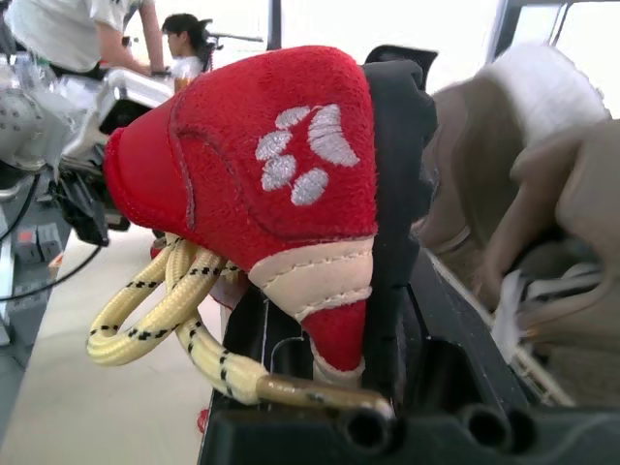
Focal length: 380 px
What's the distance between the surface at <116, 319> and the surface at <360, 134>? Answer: 5.9 centimetres
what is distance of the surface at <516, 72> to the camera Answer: 19.0 centimetres
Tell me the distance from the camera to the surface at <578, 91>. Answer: 17.1 centimetres
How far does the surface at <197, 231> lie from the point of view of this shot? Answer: 6.4 centimetres
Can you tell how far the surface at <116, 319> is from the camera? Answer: 7.6 centimetres
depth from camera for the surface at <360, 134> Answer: 5.6 centimetres
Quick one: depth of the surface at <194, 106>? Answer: 6.1 centimetres
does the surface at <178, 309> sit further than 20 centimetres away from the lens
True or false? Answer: False
